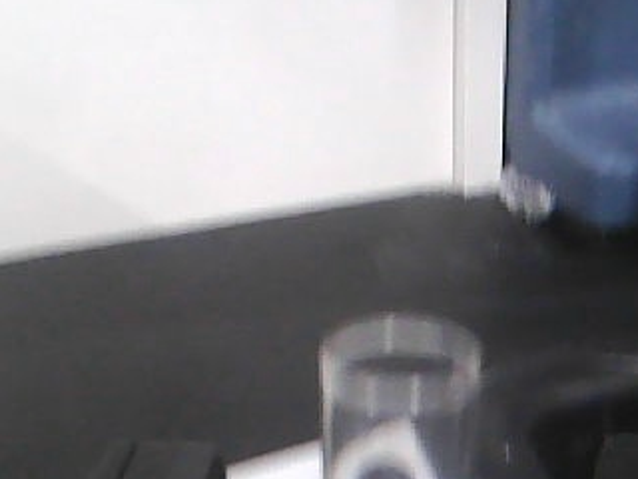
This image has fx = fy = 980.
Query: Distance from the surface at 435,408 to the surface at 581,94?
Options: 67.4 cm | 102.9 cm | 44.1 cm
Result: 44.1 cm
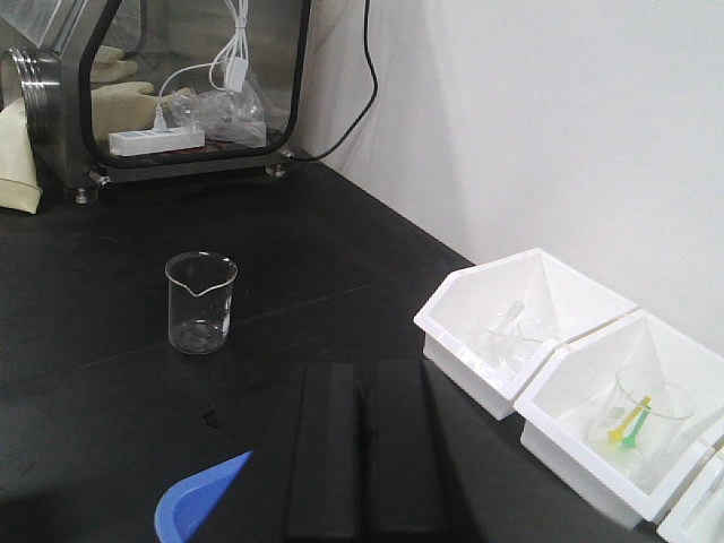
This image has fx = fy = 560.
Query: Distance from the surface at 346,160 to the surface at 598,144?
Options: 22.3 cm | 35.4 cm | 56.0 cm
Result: 56.0 cm
